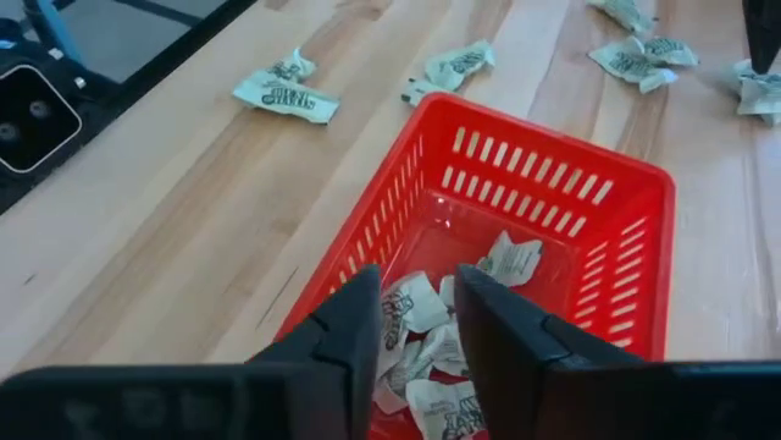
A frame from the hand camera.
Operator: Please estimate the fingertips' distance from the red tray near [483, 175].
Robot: about 0.108 m
